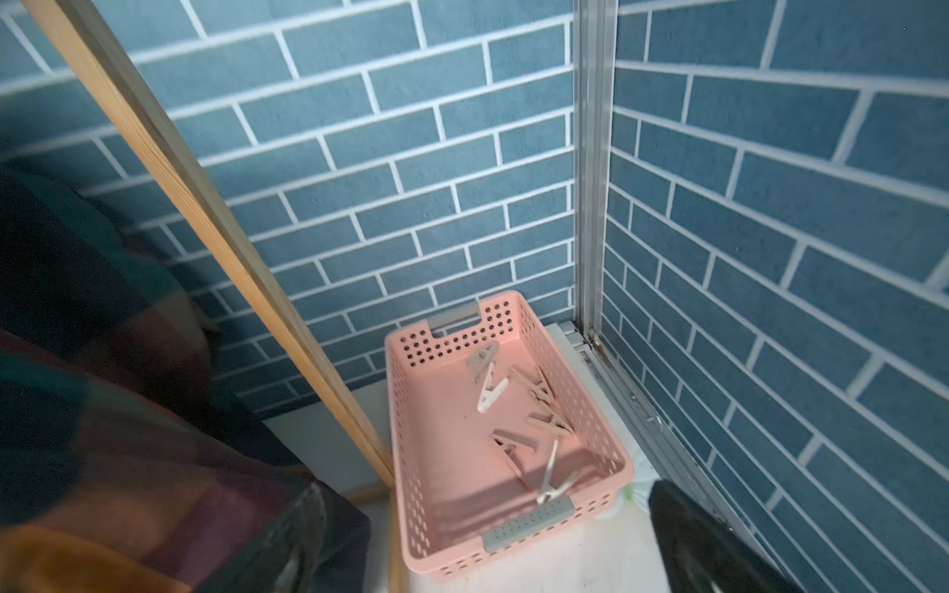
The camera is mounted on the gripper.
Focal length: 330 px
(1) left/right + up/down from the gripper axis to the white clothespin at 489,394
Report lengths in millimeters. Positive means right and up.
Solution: 12, -224
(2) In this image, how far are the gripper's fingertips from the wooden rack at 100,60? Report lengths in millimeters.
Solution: 237
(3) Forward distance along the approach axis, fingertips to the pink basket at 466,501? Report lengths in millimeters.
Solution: 182
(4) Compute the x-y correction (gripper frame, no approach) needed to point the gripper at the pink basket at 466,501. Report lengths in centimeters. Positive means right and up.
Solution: -1.6, -26.0
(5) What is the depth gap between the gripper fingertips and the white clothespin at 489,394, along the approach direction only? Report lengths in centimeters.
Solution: 30.8
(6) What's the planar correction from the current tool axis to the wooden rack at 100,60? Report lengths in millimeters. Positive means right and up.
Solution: -172, 114
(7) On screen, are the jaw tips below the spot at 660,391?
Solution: yes
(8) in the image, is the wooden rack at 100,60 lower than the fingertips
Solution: no
